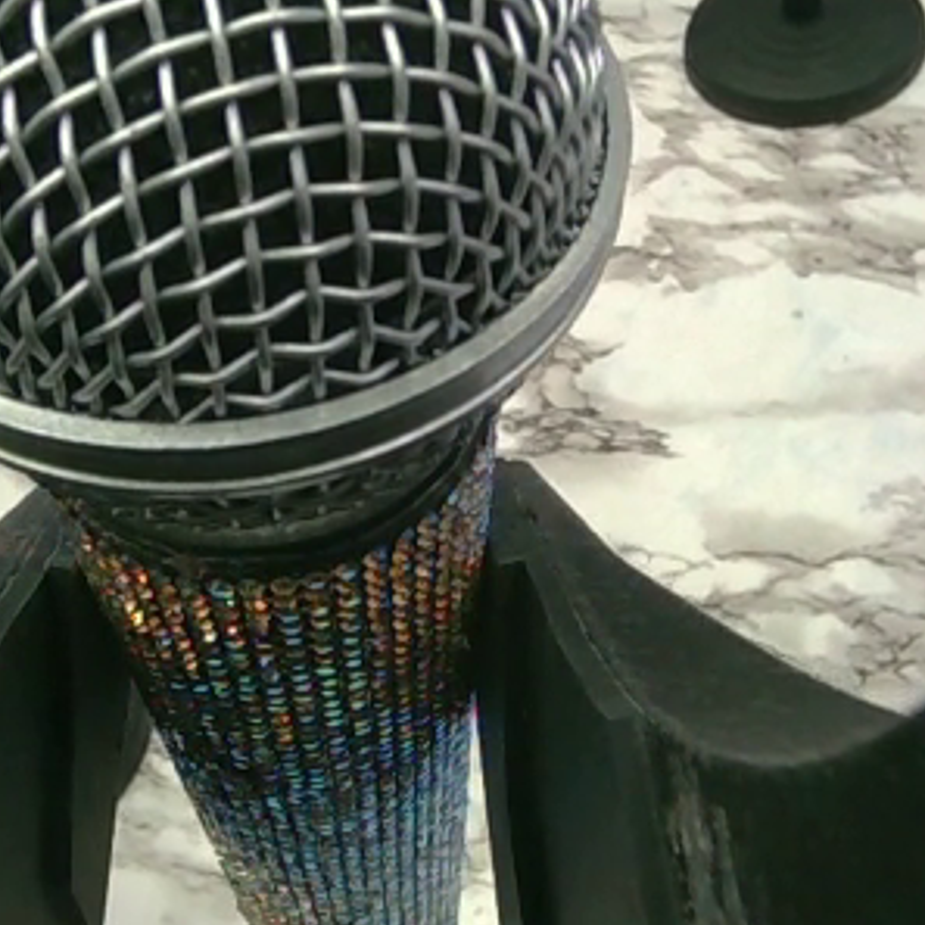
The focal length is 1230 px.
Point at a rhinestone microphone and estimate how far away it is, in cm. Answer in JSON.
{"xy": [213, 88], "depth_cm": 6.7}
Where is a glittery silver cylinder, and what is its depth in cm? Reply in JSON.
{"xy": [309, 692], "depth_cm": 10.9}
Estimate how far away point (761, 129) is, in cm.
56.4
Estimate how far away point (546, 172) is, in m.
0.076
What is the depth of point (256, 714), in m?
0.112
